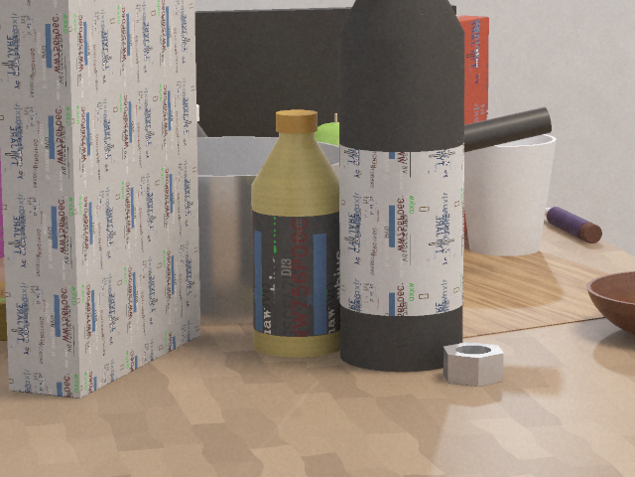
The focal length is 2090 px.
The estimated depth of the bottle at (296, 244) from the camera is 4.9 ft.
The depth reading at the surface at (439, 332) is 4.8 ft.
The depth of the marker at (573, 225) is 6.3 ft.
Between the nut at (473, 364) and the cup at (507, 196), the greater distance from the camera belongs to the cup.
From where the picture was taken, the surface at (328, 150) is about 5.7 ft away.
